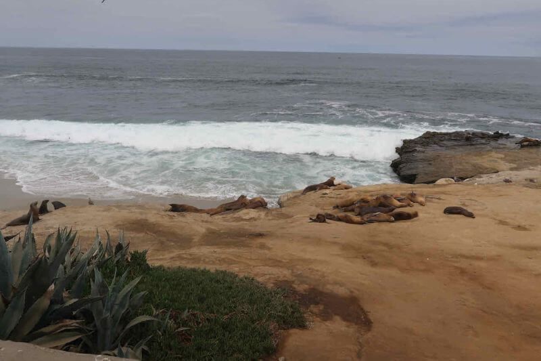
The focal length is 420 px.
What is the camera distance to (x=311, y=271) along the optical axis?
240 inches

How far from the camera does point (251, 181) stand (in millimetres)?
14258

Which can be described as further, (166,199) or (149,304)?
(166,199)

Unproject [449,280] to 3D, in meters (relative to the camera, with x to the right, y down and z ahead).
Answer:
(2.56, 1.43, 6.05)

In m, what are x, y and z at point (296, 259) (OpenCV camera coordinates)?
(0.41, 1.25, 6.73)

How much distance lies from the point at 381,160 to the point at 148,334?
1608 cm

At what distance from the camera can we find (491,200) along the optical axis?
10703mm

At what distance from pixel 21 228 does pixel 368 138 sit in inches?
631

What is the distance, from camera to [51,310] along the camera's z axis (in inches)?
123

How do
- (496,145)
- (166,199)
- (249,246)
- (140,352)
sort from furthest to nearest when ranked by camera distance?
(496,145) → (166,199) → (249,246) → (140,352)

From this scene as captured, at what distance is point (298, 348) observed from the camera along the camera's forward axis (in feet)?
13.3

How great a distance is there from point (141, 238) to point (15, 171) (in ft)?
30.6

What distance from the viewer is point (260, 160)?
17.3 meters

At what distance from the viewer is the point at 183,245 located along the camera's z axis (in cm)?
764

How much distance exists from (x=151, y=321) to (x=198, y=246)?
3734 mm

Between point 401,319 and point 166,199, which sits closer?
point 401,319

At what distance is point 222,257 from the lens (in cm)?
676

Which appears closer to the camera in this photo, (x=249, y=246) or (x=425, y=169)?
(x=249, y=246)

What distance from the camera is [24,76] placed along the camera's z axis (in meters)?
48.2

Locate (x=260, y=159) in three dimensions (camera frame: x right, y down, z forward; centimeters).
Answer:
(-43, -86, 1742)

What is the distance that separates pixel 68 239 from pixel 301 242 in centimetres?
461

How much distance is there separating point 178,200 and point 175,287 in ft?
25.7

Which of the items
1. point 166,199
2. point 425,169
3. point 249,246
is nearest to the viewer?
point 249,246
